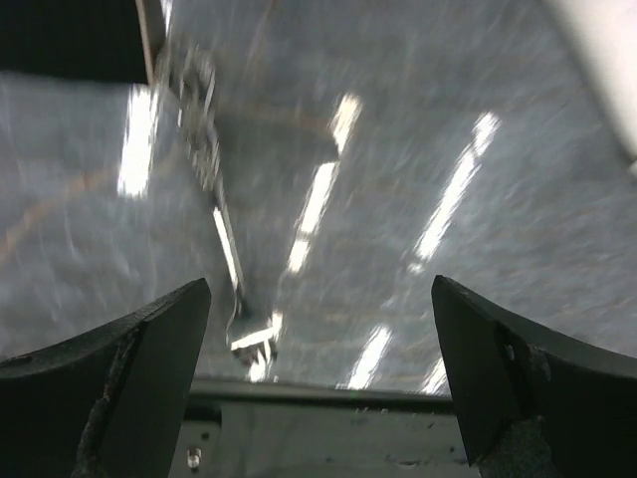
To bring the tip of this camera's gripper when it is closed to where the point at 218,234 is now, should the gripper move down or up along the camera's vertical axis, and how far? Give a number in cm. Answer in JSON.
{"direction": "up", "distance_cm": 2.2}

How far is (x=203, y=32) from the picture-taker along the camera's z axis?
0.548 feet

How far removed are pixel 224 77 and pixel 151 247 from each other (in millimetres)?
97

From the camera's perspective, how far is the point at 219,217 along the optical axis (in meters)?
0.21

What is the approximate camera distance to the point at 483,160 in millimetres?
227

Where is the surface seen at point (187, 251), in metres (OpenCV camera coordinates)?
(-0.076, 0.006, 0.216)

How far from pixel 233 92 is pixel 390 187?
9.8 cm

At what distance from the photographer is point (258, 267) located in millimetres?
230

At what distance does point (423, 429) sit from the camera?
1.133ft

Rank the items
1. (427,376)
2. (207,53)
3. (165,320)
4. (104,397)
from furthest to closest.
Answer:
(427,376) > (207,53) > (165,320) > (104,397)

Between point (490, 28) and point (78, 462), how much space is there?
22.8 cm

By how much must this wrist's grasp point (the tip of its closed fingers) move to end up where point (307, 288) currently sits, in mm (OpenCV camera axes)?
(-9, 11, 96)

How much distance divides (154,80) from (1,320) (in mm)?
162

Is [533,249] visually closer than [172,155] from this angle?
No

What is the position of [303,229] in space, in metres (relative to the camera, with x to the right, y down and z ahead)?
(-0.012, -0.006, 0.224)

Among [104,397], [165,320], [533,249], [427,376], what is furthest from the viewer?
[427,376]

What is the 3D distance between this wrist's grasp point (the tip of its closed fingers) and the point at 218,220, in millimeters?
88

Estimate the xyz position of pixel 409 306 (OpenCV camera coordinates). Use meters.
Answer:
(0.059, 0.045, 0.271)

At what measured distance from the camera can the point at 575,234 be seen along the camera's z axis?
0.27m

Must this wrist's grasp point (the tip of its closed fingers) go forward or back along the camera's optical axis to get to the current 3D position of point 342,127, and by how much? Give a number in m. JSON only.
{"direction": "forward", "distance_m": 0.051}

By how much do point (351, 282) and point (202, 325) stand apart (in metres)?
0.13

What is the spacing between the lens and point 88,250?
204mm

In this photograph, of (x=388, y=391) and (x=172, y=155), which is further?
(x=388, y=391)

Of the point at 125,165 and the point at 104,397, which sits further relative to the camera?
the point at 125,165

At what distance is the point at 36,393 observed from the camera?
61 mm

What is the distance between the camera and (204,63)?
17.3 cm

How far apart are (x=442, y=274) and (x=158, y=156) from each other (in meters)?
0.19
